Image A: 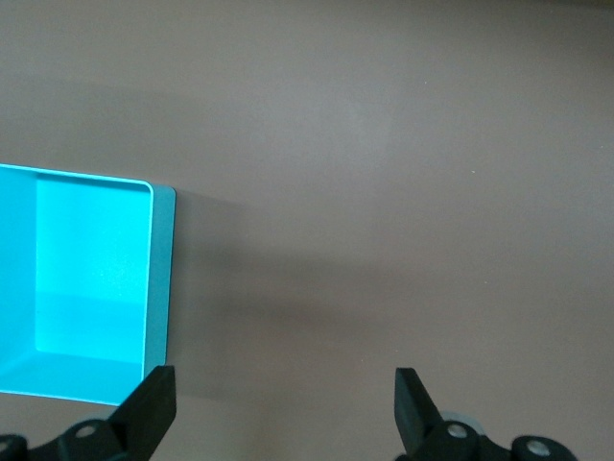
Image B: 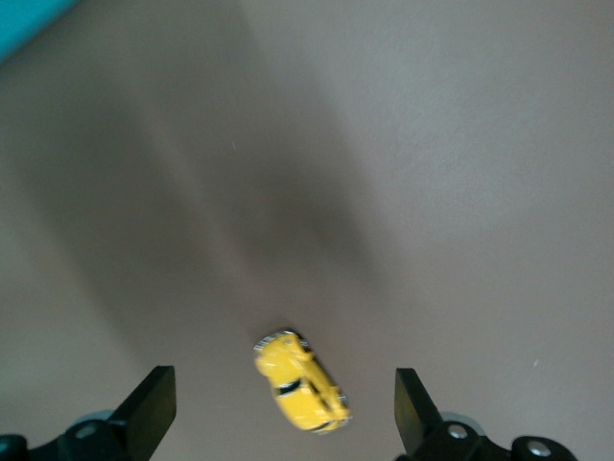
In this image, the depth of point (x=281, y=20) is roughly 28.3 centimetres.
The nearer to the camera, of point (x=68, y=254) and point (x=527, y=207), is point (x=527, y=207).
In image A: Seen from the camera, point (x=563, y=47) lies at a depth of 53.9 centimetres.
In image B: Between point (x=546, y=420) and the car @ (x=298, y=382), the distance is 23.7 centimetres.
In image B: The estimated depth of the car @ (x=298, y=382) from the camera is 32.9 centimetres.
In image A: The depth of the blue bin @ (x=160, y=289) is 55.4 centimetres.
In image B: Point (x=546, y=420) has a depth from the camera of 34.7 centimetres.
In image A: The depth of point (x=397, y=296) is 59.6 centimetres.
